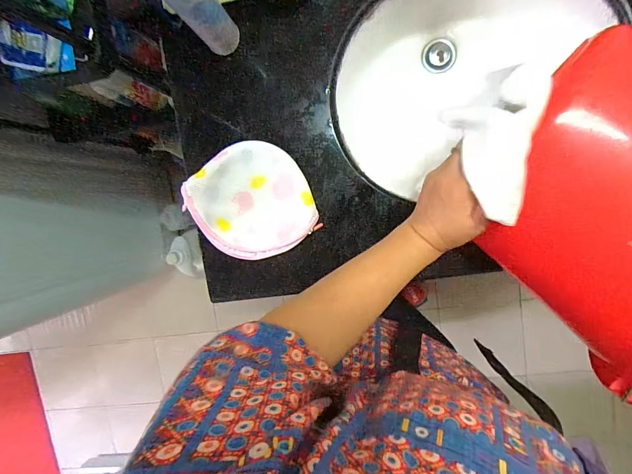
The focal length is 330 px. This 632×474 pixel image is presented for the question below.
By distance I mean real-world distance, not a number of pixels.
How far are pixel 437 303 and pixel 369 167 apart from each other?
761mm

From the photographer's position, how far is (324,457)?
0.170 metres

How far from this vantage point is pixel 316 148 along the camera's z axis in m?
0.516

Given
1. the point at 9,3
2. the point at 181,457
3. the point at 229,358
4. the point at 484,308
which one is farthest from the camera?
the point at 484,308

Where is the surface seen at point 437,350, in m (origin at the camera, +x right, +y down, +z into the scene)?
(0.170, 0.159, 0.457)

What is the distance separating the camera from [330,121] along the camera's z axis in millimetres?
513

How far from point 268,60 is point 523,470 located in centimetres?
55.7

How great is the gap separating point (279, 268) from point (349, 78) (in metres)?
0.393

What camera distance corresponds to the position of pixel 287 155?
51.2 cm

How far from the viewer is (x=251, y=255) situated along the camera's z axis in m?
0.535

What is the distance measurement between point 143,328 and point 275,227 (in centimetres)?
134.2

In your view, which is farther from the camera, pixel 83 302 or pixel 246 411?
pixel 83 302

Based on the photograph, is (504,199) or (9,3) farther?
(9,3)

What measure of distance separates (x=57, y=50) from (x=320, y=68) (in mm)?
344

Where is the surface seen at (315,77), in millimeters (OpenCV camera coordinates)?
(0, -247, 506)

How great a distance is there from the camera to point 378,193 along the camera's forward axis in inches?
20.61

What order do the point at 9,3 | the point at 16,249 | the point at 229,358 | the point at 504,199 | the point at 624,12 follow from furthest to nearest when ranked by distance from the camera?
the point at 16,249 → the point at 624,12 → the point at 9,3 → the point at 504,199 → the point at 229,358

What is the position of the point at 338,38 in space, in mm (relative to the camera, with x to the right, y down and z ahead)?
(34, -301, 495)

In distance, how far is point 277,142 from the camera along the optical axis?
51.7cm

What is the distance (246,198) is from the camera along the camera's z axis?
52.5cm

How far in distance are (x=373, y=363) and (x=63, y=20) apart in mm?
570

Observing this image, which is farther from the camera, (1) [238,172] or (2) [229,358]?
(1) [238,172]

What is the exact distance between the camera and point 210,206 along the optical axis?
0.499 meters
